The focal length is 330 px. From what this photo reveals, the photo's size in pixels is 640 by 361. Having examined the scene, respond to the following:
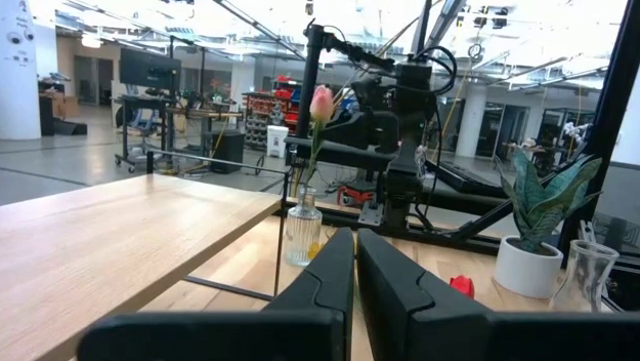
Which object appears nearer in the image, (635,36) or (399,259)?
(399,259)

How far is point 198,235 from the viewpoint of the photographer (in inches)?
10.86

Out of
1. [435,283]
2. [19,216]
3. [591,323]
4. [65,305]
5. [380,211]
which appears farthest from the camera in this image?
[380,211]

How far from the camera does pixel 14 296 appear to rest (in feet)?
0.583

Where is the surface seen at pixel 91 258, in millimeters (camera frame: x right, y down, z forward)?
(-153, 53, 222)

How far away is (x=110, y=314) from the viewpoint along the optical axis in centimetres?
17.7

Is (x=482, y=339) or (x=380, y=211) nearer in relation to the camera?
(x=482, y=339)

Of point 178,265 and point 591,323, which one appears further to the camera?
point 178,265

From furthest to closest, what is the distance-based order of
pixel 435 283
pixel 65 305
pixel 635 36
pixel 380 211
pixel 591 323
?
1. pixel 380 211
2. pixel 635 36
3. pixel 65 305
4. pixel 435 283
5. pixel 591 323

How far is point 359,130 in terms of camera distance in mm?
545

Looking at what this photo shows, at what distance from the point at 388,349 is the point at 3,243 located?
28.3 cm

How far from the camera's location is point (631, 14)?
539 millimetres

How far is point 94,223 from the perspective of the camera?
278mm

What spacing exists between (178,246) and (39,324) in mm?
98

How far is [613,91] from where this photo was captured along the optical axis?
0.574 m

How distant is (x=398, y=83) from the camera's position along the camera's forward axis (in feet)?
1.862

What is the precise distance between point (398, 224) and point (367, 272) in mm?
714

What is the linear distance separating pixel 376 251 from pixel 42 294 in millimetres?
198

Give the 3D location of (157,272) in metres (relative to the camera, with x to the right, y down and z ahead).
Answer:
(-0.106, 0.060, 0.215)

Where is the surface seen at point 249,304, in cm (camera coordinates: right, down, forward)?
(-9.3, 16.3, 43.6)

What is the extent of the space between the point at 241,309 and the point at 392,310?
0.403m

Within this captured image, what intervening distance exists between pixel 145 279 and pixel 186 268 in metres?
0.032

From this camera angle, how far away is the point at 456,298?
0.061 metres
